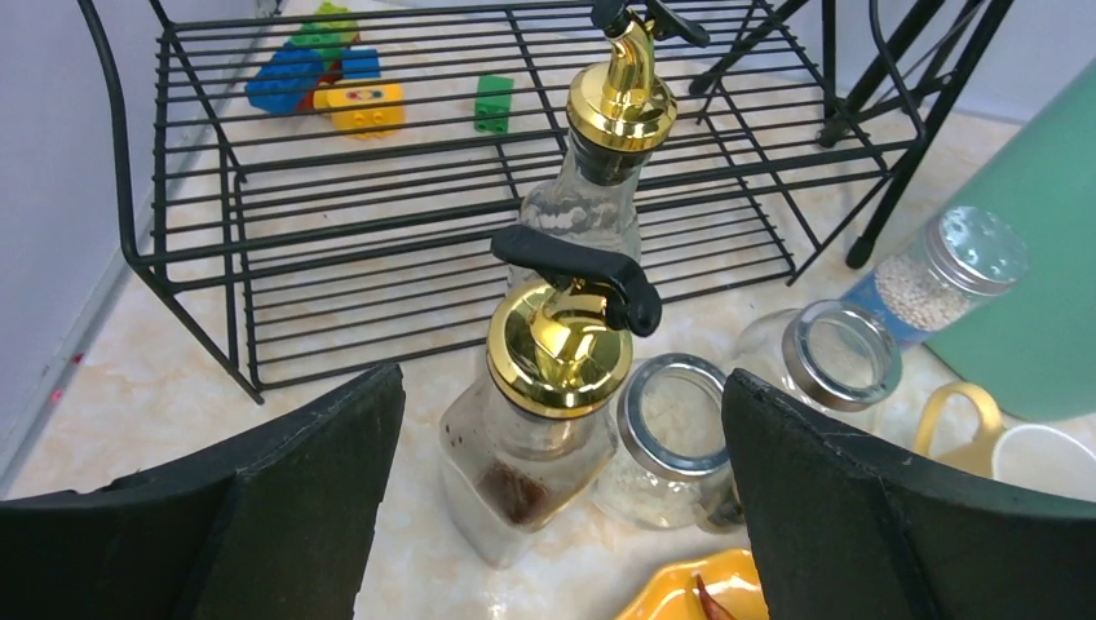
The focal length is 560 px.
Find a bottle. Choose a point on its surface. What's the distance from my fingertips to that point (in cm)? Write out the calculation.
Where the fingertips would meet: pixel (557, 382), depth ≈ 14.9 cm
Bottle: pixel (622, 106), depth ≈ 17.0 cm
Ahead = object depth − fingertip depth = 17.0 − 14.9 = 2.1 cm
Right of the fingertips ≈ 2.0 cm
Down from the fingertips ≈ -8.1 cm
Straight-line distance = √(ahead² + right² + down²) = √(2.1² + 2.0² + (-8.1)²) = 8.6 cm
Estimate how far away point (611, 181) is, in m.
0.193
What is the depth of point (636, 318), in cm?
10.4
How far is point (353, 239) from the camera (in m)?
0.445
